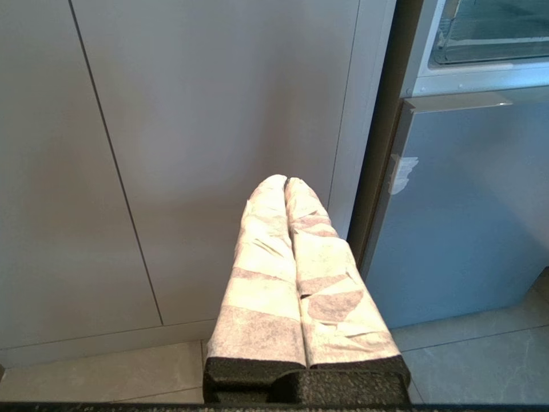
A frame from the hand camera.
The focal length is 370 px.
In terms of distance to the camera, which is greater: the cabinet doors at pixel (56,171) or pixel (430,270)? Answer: pixel (430,270)
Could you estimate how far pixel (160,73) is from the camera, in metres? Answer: 0.61 metres
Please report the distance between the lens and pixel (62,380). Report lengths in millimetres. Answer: 1030 millimetres
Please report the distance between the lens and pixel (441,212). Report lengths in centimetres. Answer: 90 centimetres
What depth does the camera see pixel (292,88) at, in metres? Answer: 0.70 metres
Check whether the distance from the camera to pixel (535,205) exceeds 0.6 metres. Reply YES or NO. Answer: YES
